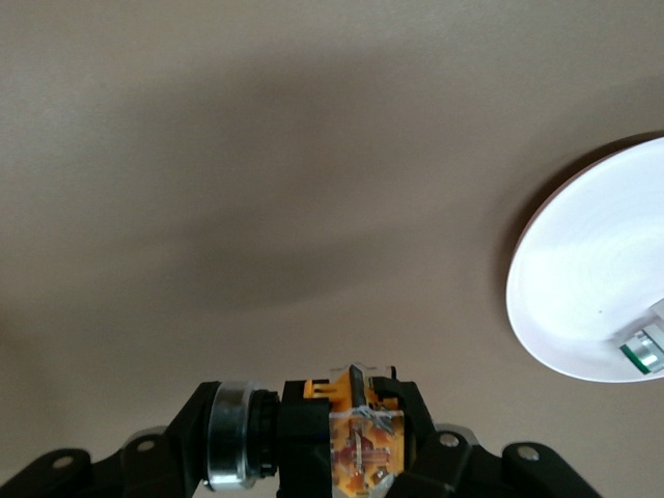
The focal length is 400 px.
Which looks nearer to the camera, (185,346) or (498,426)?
(185,346)

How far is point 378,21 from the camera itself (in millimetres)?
217

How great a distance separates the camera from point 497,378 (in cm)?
32.9

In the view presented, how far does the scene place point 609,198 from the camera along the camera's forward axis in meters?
0.25

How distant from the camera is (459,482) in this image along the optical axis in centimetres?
9.3

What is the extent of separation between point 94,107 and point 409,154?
0.20 meters

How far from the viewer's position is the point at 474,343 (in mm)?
314

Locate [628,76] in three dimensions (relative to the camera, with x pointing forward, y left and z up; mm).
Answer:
(223, -165, 98)

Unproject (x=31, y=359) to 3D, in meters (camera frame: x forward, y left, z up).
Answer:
(0.346, 0.263, -0.095)

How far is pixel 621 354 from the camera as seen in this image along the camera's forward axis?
0.30 metres

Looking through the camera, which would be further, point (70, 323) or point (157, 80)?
point (70, 323)

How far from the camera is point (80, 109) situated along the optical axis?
0.808 feet

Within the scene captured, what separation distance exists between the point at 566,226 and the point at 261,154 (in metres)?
0.20

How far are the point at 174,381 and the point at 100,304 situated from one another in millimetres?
92

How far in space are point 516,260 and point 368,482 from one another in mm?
187

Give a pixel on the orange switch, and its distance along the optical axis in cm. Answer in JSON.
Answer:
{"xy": [358, 453], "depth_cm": 12.4}

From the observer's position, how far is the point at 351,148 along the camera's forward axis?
0.818 feet

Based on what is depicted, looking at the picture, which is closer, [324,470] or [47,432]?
[324,470]
